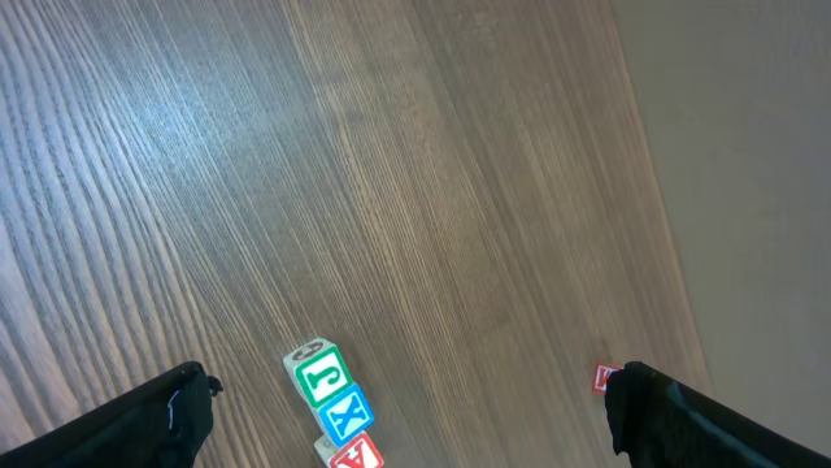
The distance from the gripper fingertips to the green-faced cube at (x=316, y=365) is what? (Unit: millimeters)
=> 179
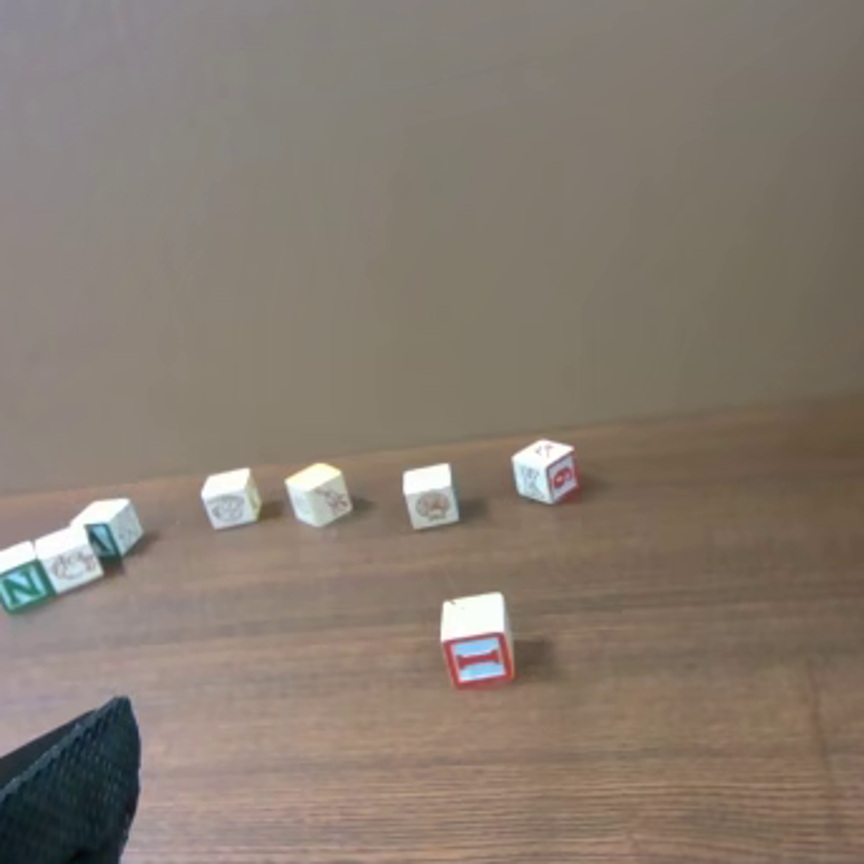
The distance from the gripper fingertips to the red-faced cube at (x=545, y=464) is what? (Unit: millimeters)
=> 424
